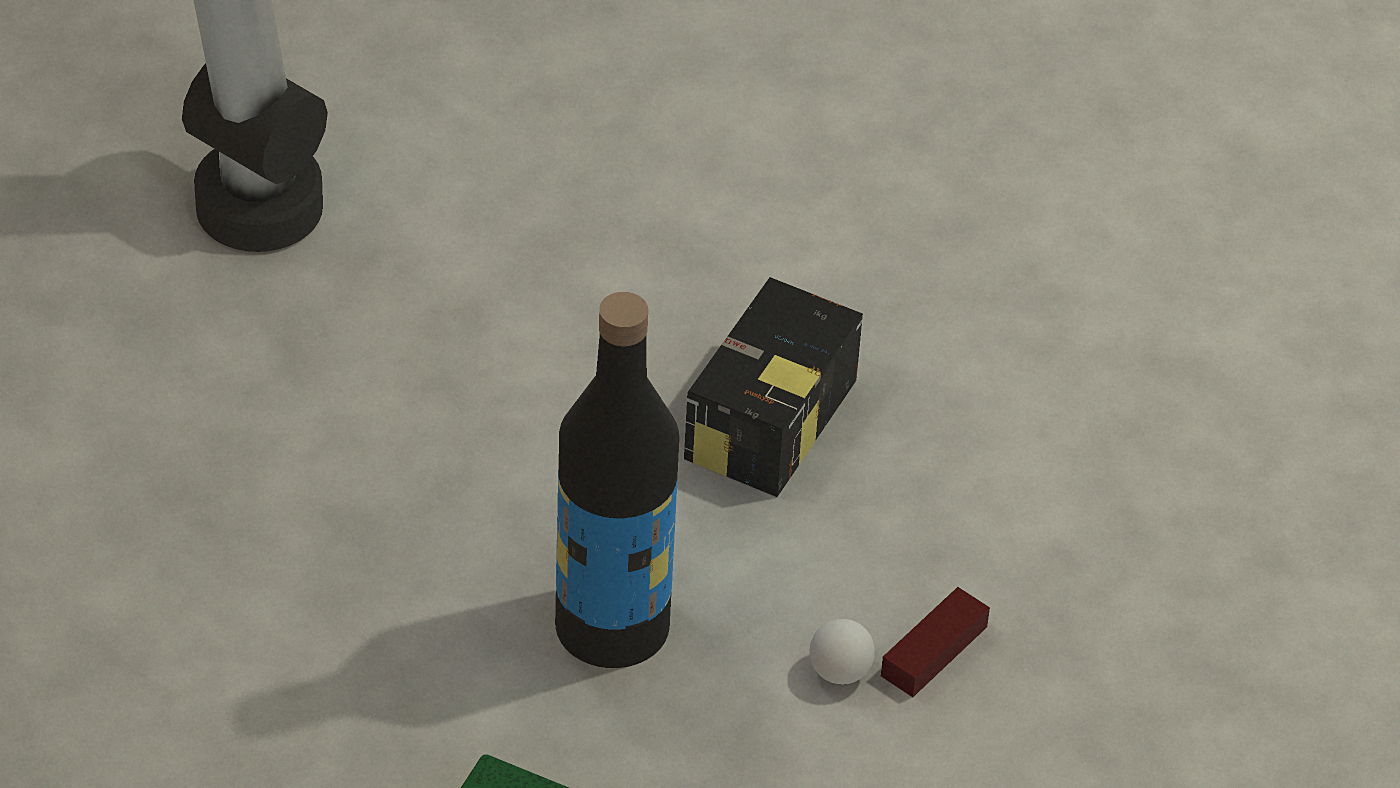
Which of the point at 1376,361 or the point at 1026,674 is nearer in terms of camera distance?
the point at 1026,674

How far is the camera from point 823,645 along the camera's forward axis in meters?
2.822

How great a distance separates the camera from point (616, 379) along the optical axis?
2678 millimetres

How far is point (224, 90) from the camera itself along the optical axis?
2997 mm

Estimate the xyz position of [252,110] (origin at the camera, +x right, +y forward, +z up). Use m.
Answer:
(-0.310, 3.009, 0.196)

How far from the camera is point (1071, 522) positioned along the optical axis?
9.681ft

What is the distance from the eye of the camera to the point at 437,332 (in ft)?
10.001

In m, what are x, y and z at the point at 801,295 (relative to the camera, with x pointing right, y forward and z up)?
(0.070, 2.990, 0.068)

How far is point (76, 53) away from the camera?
322.7 centimetres

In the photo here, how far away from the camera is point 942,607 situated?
286.8cm

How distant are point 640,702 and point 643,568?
0.102 metres

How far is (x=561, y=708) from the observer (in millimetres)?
2825

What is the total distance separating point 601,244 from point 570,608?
381 mm

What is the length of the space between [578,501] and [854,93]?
0.601m

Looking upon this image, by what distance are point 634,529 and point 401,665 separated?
203mm

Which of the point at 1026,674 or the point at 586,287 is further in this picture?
the point at 586,287
